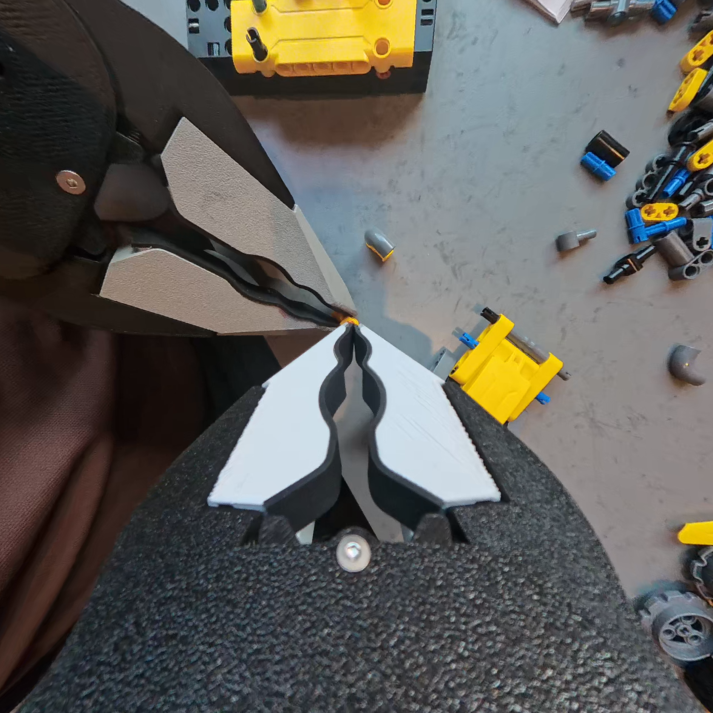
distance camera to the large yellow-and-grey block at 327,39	120 millimetres
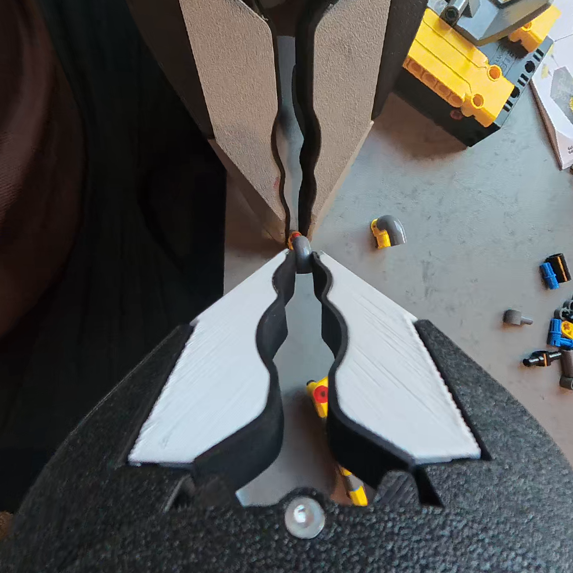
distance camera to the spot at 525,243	199 millimetres
